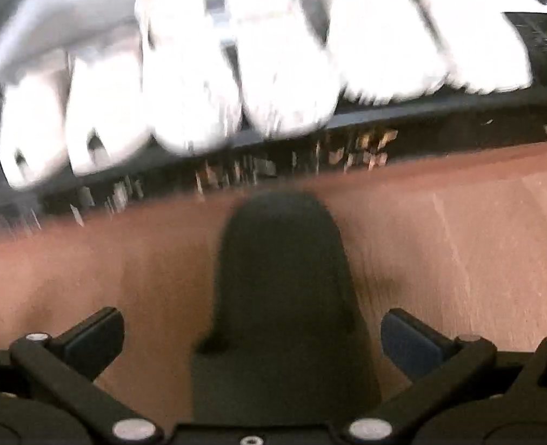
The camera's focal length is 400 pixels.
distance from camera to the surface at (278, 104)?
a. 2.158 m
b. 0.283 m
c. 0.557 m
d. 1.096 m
b
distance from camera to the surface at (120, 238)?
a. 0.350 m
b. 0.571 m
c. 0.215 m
a
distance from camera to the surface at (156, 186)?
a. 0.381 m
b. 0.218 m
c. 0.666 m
a
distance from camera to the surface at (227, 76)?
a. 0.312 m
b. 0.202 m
a
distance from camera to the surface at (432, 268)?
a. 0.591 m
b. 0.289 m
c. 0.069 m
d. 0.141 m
b
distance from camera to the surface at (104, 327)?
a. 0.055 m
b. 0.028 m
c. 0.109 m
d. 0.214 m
c
